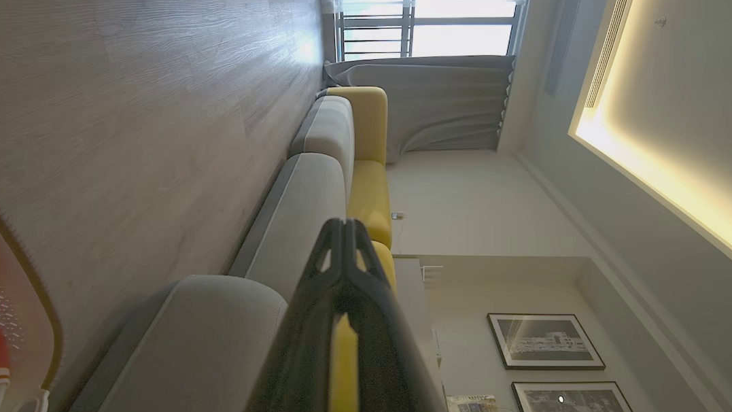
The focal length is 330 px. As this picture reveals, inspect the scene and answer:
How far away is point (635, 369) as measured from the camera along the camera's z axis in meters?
2.28

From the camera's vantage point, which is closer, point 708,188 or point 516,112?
point 708,188

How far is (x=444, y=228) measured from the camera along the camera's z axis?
296.0cm

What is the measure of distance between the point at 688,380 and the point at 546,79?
325.1 cm

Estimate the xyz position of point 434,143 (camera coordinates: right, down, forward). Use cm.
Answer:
(85.1, -78.1, 419.7)

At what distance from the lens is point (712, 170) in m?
2.26

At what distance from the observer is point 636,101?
2.90 metres

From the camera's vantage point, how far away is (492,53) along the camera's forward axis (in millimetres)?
4052

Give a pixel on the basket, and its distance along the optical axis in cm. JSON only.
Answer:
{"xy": [22, 272], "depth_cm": 31.4}

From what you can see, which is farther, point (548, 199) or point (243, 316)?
point (548, 199)

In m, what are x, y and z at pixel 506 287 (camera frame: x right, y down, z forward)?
(1.153, 0.674, 2.831)

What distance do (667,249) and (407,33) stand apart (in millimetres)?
3181

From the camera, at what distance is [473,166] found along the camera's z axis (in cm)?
411.9

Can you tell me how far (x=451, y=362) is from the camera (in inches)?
87.17

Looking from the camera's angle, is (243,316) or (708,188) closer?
(243,316)

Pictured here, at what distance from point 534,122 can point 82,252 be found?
468.8 centimetres

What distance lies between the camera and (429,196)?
11.186ft

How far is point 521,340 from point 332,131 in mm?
1955
